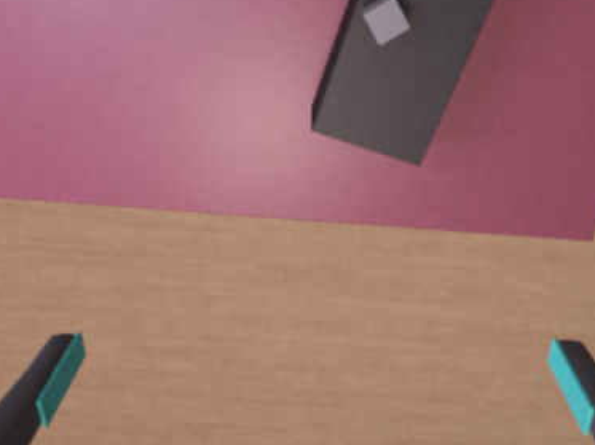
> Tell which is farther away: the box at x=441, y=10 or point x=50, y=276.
point x=50, y=276
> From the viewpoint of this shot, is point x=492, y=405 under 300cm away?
Yes
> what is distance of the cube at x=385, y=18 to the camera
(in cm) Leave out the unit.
33
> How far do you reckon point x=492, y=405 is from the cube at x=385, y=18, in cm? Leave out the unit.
157
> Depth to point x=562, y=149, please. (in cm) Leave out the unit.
45
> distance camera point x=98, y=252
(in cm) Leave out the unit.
148
